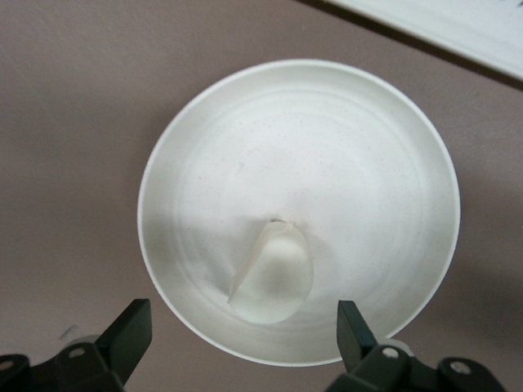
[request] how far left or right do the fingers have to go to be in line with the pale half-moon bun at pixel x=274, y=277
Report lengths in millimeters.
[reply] My estimate is 18 mm right.
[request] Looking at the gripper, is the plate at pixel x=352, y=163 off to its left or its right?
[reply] Right, that's it.
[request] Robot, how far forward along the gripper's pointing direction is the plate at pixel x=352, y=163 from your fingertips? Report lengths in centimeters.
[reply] I'd say 5.2 cm.
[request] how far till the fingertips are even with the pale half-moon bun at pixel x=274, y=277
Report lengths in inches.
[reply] 1.9 in ahead.
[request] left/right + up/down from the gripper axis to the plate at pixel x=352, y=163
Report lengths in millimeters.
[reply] It's 68 mm right and 82 mm up in the gripper's frame.
